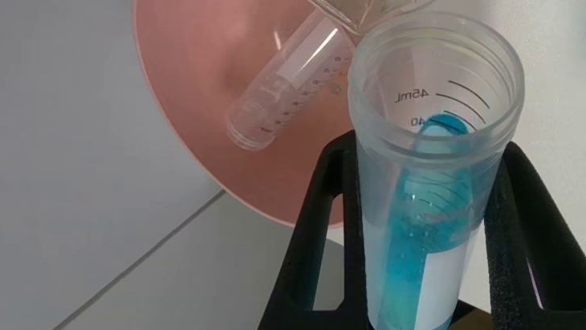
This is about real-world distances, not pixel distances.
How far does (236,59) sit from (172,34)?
40 mm

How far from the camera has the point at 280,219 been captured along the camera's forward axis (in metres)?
0.29

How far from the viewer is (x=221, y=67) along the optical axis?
31.2 centimetres

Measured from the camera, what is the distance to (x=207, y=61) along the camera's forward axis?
30.6cm

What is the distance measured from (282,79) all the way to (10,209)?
182mm

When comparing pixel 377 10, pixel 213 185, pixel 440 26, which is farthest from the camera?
pixel 213 185

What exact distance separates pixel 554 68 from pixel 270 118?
147 millimetres

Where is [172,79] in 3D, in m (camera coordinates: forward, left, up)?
(0.299, 0.065, 0.047)

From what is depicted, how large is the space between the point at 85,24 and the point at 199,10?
84 mm

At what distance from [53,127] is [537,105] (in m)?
0.28

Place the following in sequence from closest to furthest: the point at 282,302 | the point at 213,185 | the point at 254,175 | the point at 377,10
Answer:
the point at 282,302
the point at 377,10
the point at 254,175
the point at 213,185

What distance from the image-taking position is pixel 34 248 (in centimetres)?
34.8

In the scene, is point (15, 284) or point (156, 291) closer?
point (15, 284)

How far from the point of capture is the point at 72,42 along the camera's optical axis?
32.6cm

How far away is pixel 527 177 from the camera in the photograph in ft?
0.34

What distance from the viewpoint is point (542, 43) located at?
0.737ft

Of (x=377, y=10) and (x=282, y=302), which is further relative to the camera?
(x=377, y=10)

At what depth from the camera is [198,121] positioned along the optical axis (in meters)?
0.31

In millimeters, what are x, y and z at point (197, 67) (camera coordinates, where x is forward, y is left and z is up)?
(305, 52, 55)

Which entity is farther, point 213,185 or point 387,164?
point 213,185

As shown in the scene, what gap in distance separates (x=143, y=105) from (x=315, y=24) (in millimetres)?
176

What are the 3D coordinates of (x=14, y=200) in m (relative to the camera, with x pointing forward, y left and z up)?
(0.329, 0.160, -0.021)

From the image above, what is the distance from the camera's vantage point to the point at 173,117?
30.4 cm
